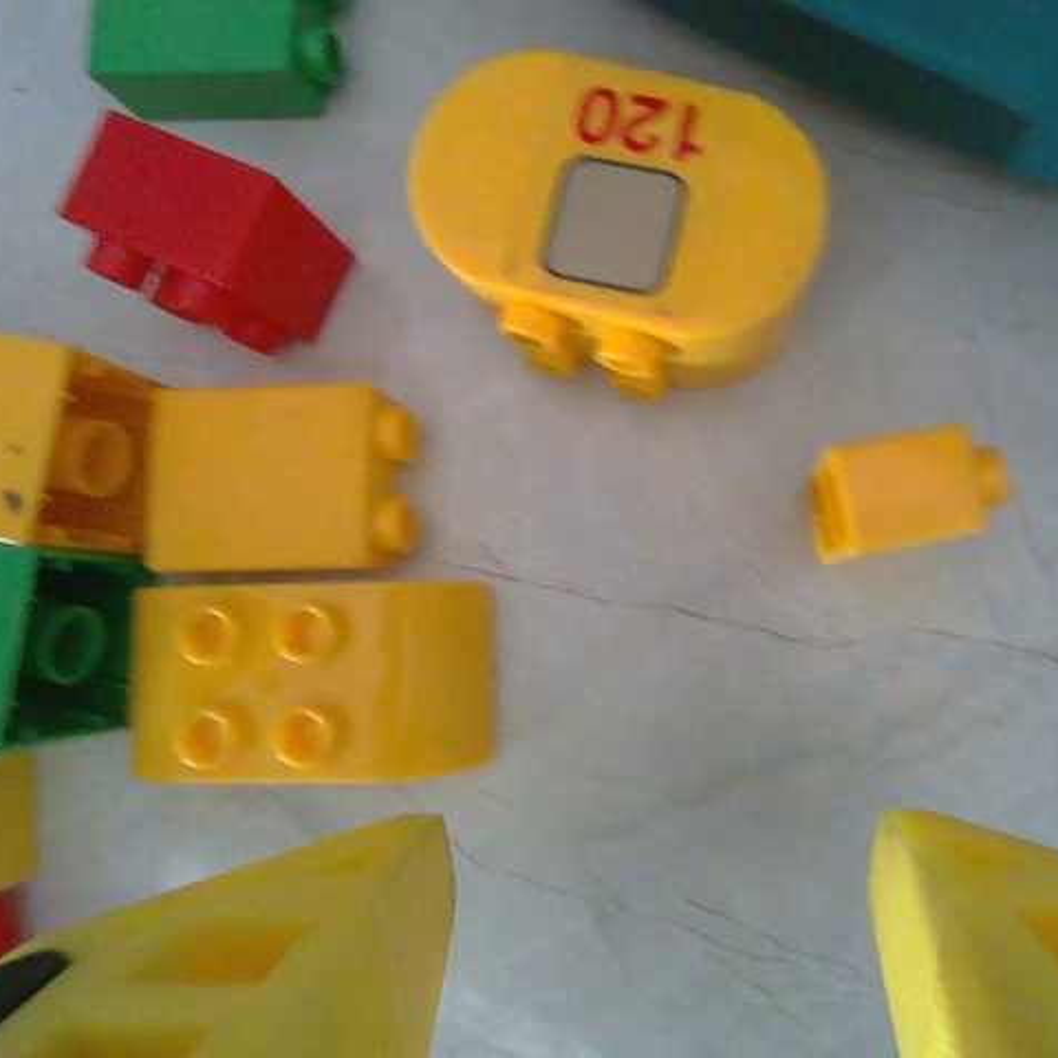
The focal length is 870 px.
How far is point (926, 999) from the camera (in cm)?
7.6
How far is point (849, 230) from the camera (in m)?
0.155
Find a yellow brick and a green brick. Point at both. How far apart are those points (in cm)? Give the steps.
Yellow brick: at (261, 682), depth ~ 13.5 cm
Green brick: at (173, 56), depth ~ 15.4 cm
Gap across the image ~ 11.2 cm
Depth gap = 15.4 - 13.5 = 1.9 cm
Total distance = sqrt(gap across the image**2 + depth gap**2) = sqrt(11.2**2 + 1.9**2) = 11.4 cm
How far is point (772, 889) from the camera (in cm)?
14.6
